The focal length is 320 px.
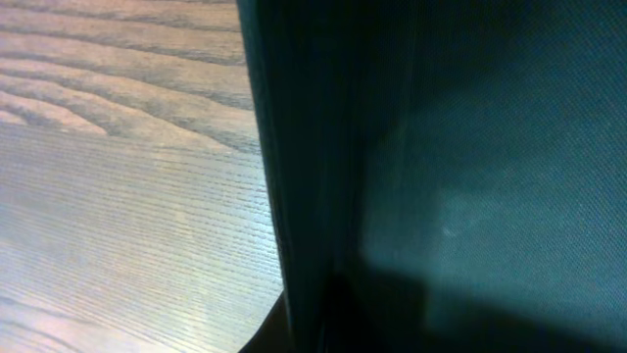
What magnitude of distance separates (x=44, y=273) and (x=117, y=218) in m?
0.14

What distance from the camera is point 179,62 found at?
131mm

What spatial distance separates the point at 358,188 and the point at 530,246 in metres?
0.07

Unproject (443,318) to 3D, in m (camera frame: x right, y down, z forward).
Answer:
(0.057, 0.064, 0.143)

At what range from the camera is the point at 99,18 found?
0.439ft

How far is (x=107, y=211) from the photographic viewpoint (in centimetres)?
19.4

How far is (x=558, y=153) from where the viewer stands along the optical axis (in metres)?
0.10

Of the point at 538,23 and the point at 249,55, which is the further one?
the point at 249,55

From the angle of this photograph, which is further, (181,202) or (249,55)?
(181,202)

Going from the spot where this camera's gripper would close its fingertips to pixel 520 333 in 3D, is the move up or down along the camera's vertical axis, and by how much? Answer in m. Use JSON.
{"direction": "down", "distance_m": 0.033}

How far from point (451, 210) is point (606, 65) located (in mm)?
61

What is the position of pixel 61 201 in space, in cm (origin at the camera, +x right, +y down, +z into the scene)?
(-16.7, 1.6, 20.6)

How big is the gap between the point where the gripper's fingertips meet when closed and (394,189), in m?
0.05

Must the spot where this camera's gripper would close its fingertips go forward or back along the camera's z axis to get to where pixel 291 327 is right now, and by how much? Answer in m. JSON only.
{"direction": "back", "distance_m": 0.033}

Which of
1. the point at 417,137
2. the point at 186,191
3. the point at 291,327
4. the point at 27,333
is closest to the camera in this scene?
the point at 291,327

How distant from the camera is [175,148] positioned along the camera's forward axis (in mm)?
153

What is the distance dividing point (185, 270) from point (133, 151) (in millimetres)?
79

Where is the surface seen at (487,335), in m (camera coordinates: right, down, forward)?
(0.076, 0.071, 0.140)

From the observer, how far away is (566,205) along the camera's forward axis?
4.15 inches

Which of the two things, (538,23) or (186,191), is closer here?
(538,23)

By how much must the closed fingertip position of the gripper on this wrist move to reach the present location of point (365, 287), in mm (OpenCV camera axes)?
(24, 18, 53)

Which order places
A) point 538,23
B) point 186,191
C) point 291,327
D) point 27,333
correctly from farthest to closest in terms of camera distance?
point 27,333 > point 186,191 > point 538,23 > point 291,327

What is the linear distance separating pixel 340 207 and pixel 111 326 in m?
0.26

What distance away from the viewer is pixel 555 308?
123 millimetres

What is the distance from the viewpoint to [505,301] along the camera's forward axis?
12.9 cm

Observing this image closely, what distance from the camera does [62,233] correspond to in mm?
224

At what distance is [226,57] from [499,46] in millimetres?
94
